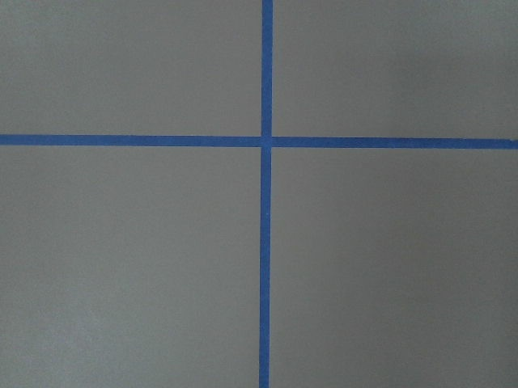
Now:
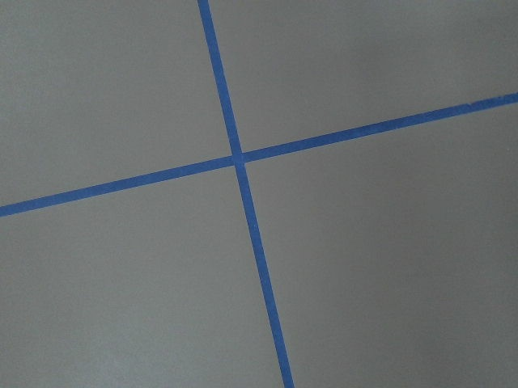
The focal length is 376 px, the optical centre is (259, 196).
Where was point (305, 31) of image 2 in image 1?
[365, 26]
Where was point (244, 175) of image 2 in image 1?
[268, 159]
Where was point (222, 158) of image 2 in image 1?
[251, 137]
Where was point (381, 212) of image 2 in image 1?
[397, 228]
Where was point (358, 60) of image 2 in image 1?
[412, 69]
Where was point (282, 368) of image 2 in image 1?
[261, 361]
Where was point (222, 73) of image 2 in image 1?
[270, 50]
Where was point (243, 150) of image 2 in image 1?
[273, 134]
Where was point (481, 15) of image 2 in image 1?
out of view
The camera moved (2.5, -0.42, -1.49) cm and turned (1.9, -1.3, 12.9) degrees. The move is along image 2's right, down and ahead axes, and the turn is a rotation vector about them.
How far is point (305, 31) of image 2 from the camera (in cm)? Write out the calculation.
In image 1: (365, 26)
Lens distortion: small
With the camera's turn undone = (365, 26) rotated by (-1.9, 1.3, -12.9) degrees = (334, 20)
Shift in x = 334 − 305 = 29 px
Pixels from centre = 334 − 259 = 75 px
Depth = (focal length × move right − pixels from centre × move ahead) / shift = (376 × 2.5 − 75 × (-1.49)) / 29 = (940 − (-111.75)) / 29 = 1051.75 / 29 = 36.3 cm
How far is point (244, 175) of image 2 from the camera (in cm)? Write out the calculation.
In image 1: (268, 159)
Lens distortion: small
With the camera's turn undone = (268, 159) rotated by (-1.9, 1.3, -12.9) degrees = (269, 169)
Shift in x = 269 − 244 = 25 px
Pixels from centre = 269 − 259 = 10 px
Depth = (focal length × move right − pixels from centre × move ahead) / shift = (376 × 2.5 − 10 × (-1.49)) / 25 = (940 − (-14.9)) / 25 = 954.9 / 25 = 38.2 cm
